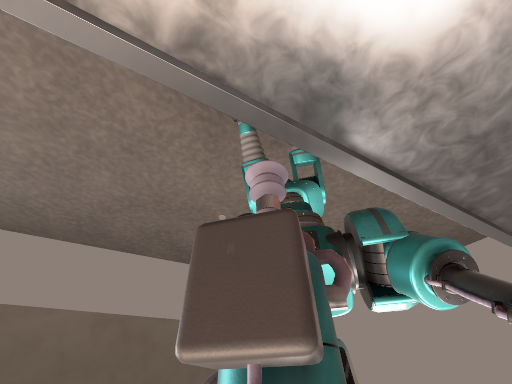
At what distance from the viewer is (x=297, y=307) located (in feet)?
0.161

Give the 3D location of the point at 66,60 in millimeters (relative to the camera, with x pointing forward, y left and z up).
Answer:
(1158, 938, 651)

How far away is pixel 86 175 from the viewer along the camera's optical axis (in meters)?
1.759

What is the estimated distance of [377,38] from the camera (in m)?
0.355

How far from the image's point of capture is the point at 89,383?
3980 millimetres

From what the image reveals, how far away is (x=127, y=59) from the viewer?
1.131ft

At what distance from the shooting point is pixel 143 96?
4.289ft

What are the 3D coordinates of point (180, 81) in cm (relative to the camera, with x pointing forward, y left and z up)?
(37.1, 12.0, 17.5)

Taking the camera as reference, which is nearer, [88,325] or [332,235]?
[332,235]

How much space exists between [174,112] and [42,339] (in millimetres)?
5095

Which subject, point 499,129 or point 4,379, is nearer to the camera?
point 499,129

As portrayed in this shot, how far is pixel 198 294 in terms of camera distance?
5.7 cm

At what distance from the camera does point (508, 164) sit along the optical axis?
56.7 centimetres

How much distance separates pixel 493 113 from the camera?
45.9 centimetres

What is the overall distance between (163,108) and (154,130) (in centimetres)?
18.0

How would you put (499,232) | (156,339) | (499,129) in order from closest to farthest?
(499,129), (499,232), (156,339)

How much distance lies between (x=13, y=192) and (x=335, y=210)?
271.7cm

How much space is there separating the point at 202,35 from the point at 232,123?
3.696 ft

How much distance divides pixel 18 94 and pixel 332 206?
7.471ft

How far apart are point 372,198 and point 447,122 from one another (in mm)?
1731

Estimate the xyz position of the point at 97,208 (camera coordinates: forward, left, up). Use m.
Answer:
(2.069, 1.402, -0.146)

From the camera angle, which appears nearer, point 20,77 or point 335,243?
point 335,243

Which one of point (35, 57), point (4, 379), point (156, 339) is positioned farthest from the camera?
point (156, 339)
